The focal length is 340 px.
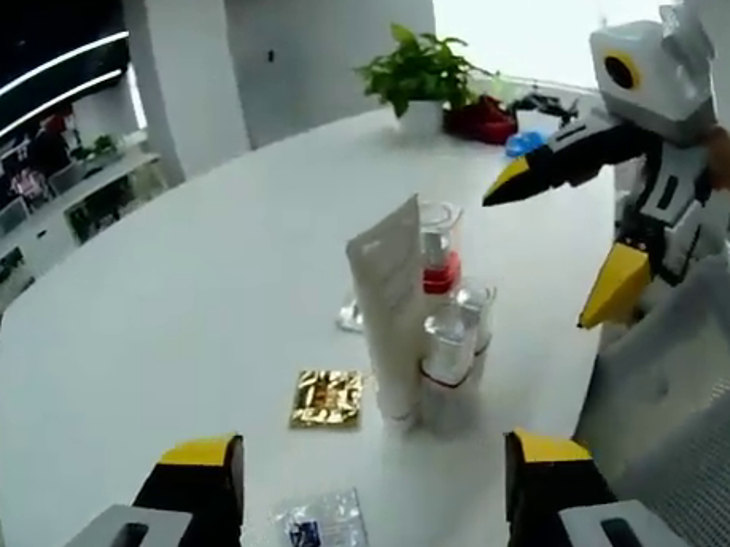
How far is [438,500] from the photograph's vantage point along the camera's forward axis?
0.665 ft

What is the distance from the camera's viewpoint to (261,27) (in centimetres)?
246.2

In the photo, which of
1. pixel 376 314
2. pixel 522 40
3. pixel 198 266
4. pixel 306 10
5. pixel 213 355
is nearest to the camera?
pixel 376 314

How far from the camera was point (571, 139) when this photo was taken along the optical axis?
194 mm

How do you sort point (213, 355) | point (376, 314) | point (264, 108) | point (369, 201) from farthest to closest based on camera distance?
point (264, 108)
point (369, 201)
point (213, 355)
point (376, 314)

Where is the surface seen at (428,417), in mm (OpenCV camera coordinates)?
(49, 109, 238)

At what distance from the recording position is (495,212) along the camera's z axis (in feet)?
1.795

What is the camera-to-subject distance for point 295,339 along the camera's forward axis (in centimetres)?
35.7

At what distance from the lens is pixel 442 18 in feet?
5.898

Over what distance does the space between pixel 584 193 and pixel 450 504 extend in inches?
26.19

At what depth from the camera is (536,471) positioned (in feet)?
0.236

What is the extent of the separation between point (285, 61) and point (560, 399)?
3.238 meters

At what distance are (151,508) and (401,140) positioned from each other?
3.558 feet

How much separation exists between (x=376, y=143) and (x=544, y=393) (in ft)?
3.017

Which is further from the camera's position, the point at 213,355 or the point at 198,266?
the point at 198,266

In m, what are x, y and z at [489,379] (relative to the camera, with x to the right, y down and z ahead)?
(0.115, 0.096, 0.286)

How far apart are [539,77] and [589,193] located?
1710 mm

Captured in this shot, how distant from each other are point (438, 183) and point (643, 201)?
1.817 feet

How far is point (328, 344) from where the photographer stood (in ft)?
1.136

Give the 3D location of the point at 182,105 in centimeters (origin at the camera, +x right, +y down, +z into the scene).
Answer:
(-141.0, -132.8, 211.1)

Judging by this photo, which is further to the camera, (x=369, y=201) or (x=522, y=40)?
(x=522, y=40)

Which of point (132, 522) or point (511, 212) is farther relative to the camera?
point (511, 212)

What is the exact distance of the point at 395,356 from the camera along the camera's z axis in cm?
19.1
